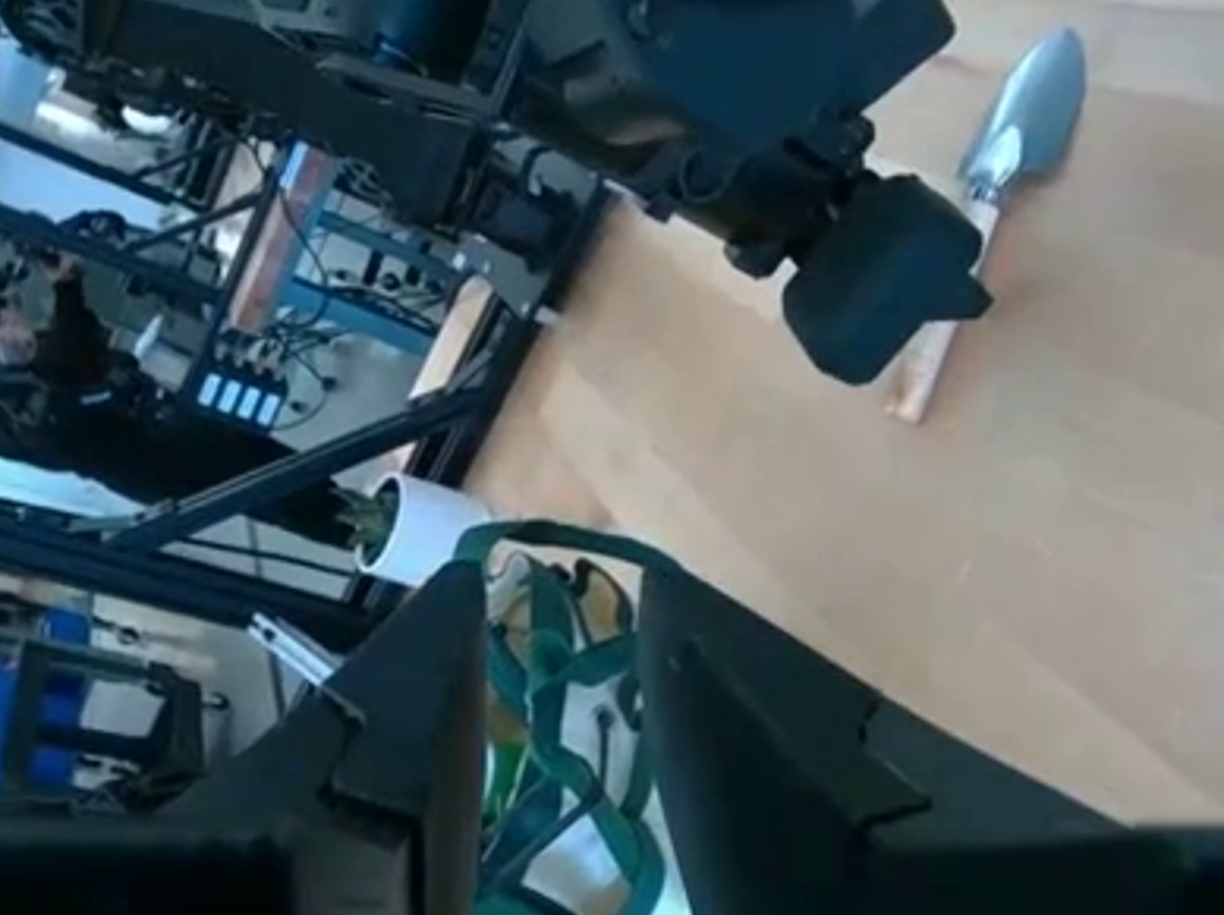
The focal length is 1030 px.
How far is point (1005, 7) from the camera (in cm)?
44.4
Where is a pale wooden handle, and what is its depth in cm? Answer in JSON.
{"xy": [910, 407], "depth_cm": 41.9}
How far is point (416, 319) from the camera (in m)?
2.11
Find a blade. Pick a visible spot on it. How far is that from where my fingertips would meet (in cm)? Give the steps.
Where the fingertips would meet: at (576, 609), depth ≈ 10.9 cm
Blade: at (1017, 149), depth ≈ 40.1 cm
Ahead = object depth - fingertip depth = 40.1 - 10.9 = 29.2 cm
Right of the fingertips ≈ 20.3 cm
Down from the fingertips ≈ -13.2 cm
Total distance = sqrt(ahead^2 + right^2 + down^2) = sqrt(29.2^2 + 20.3^2 + (-13.2)^2) = 37.9 cm
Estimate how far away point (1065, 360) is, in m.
0.36
